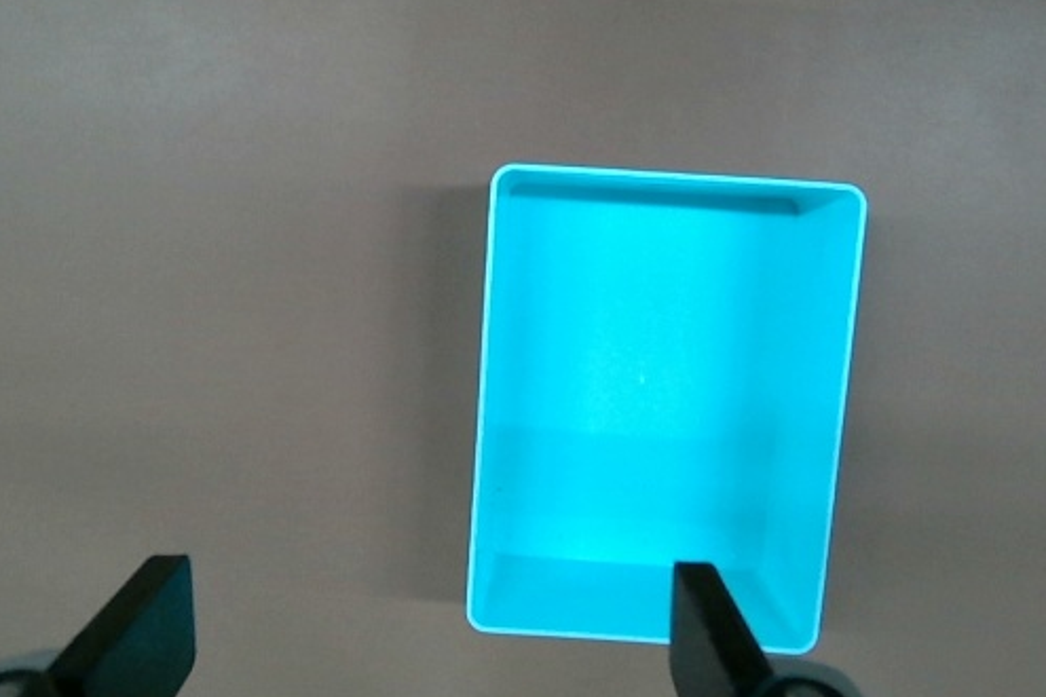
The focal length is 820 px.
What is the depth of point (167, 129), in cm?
63.0
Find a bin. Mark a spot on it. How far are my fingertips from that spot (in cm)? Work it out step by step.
Where the fingertips would meet: pixel (439, 577), depth ≈ 16.4 cm
Bin: pixel (668, 406), depth ≈ 63.7 cm
Ahead = object depth - fingertip depth = 63.7 - 16.4 = 47.3 cm
Right of the fingertips ≈ 14.8 cm
Down from the fingertips ≈ 3.9 cm
Total distance = √(ahead² + right² + down²) = √(47.3² + 14.8² + 3.9²) = 49.7 cm
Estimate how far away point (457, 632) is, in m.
0.662
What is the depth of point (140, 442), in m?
0.656
